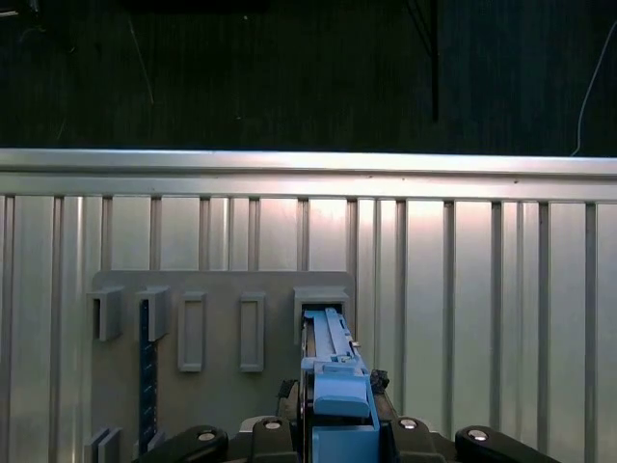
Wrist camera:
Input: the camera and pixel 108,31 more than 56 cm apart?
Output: yes
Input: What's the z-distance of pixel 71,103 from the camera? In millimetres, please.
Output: 1126 mm from the camera.
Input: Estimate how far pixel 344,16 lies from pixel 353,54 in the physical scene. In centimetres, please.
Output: Looks like 11.8 cm.
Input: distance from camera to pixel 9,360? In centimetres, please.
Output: About 30.2 cm.
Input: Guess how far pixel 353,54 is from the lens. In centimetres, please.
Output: Somewhere near 113.5 cm.
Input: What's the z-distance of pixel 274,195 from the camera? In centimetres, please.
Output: Maybe 30.9 cm.
